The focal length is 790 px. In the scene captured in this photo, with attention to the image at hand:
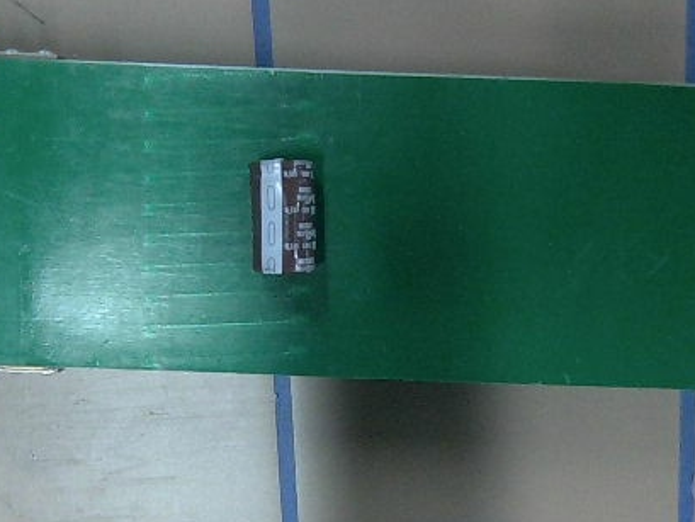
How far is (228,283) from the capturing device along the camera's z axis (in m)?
0.387

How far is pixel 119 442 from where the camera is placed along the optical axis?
1.508ft

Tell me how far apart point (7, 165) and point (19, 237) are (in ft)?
0.114

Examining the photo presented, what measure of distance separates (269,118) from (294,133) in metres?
0.014

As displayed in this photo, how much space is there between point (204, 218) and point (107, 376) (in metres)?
0.135

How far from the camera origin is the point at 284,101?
38.3 cm

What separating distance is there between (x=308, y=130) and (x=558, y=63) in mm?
164

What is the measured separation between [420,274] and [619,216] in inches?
4.01

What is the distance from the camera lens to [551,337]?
39.8cm

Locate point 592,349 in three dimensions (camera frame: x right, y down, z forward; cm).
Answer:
(12.3, 4.5, 40.0)

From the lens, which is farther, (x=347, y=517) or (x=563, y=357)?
(x=347, y=517)

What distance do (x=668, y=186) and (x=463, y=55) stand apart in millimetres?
135

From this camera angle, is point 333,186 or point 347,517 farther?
point 347,517

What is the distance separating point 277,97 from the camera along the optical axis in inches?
15.09

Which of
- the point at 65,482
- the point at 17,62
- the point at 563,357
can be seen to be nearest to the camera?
the point at 17,62

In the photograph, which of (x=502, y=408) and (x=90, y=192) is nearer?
(x=90, y=192)

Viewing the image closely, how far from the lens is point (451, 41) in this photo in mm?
455

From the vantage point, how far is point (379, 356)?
1.292 ft

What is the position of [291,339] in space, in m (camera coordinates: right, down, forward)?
(-0.028, 0.039, 0.390)

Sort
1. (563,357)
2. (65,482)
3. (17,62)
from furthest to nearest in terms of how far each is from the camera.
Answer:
(65,482)
(563,357)
(17,62)

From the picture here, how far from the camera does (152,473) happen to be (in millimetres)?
462

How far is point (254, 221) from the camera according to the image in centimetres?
38.1

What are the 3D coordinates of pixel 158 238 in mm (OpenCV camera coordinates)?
(-93, -11, 384)
